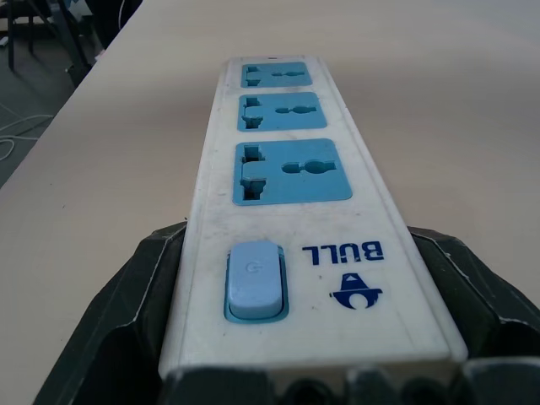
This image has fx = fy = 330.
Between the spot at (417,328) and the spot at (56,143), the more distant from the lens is the spot at (56,143).
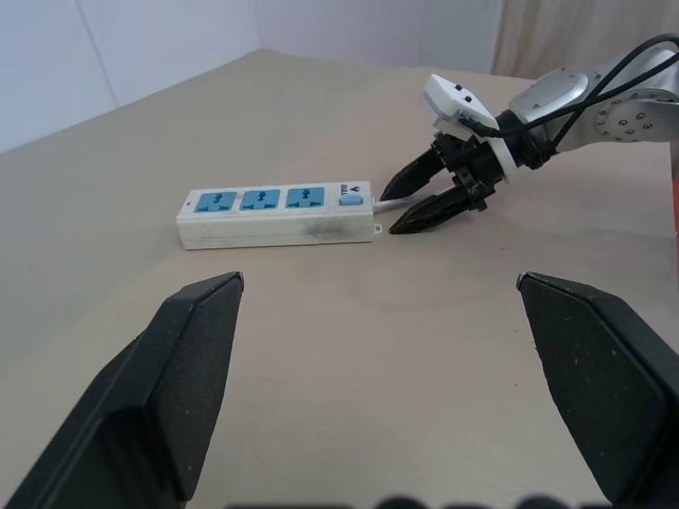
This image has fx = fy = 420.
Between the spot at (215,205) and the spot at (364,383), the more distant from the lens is the spot at (215,205).
